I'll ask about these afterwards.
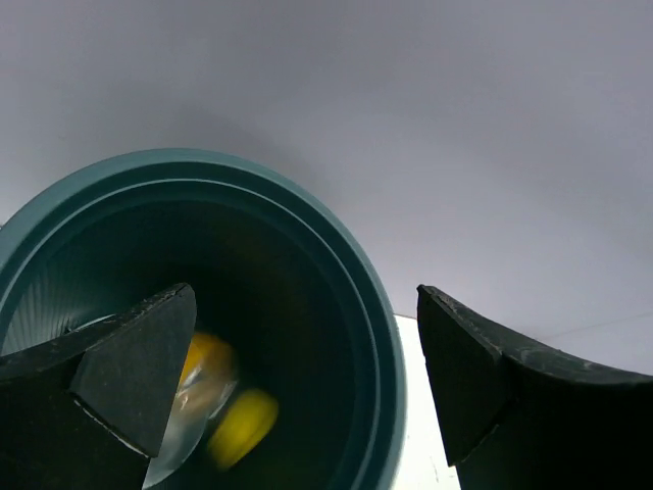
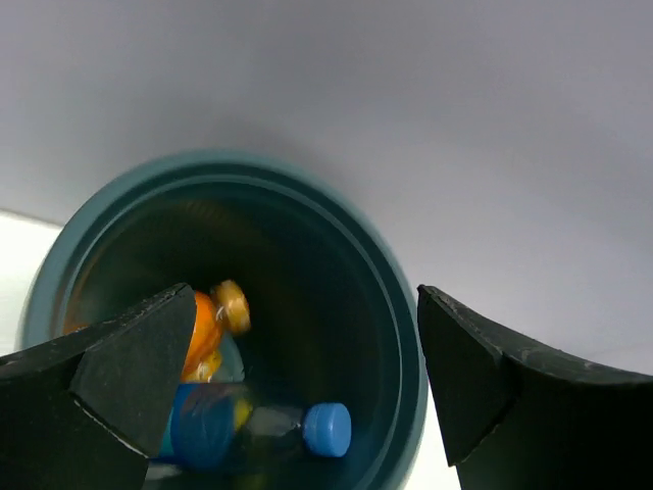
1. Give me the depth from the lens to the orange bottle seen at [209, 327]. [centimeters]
32.7 cm
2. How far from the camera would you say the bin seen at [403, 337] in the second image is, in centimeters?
28.1 cm
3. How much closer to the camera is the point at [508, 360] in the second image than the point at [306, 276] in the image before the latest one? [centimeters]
22.5 cm
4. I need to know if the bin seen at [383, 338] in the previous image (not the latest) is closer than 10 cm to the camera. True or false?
False
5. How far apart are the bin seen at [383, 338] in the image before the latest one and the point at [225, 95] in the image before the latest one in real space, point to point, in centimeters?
18.8 cm
